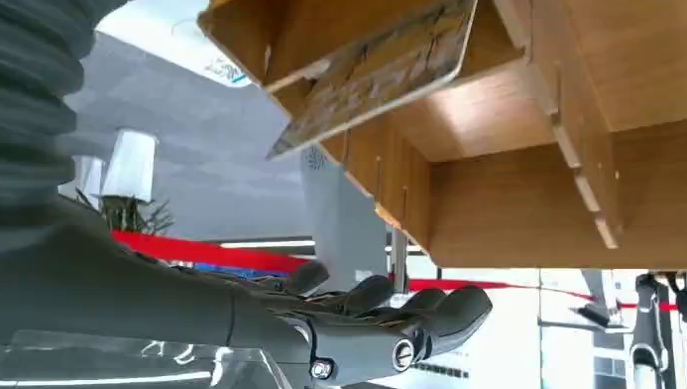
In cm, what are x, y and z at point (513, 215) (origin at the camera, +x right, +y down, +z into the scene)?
(8.5, 1.1, 21.1)

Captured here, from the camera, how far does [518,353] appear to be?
5.07m

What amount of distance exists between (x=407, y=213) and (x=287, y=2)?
0.12m

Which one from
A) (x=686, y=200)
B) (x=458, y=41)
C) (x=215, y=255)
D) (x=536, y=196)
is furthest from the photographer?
(x=215, y=255)

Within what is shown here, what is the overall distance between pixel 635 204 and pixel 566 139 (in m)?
0.07

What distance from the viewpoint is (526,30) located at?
0.12 metres

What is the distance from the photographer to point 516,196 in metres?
0.21

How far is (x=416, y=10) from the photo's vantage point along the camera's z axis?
0.12 metres

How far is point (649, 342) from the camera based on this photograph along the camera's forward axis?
1.58 meters

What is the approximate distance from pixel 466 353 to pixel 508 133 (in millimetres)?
5538

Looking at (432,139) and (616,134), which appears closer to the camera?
(616,134)

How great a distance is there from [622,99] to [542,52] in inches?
2.87

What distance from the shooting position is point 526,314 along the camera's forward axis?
205.31 inches

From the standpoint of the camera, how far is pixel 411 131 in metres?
0.23

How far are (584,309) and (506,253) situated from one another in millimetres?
3603

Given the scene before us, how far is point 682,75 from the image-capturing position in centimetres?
15.3

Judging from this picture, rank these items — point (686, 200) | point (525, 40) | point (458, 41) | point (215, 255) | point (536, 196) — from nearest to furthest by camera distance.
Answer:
point (458, 41)
point (525, 40)
point (686, 200)
point (536, 196)
point (215, 255)

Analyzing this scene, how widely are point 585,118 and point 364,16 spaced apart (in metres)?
0.09

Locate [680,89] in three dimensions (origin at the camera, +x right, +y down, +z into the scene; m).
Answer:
(0.129, -0.040, 0.158)

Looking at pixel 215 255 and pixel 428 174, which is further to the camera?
pixel 215 255

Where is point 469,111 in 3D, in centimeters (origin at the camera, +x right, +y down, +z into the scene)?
(6.0, -4.0, 20.3)

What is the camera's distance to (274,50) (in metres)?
0.17

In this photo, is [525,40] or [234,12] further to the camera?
[234,12]
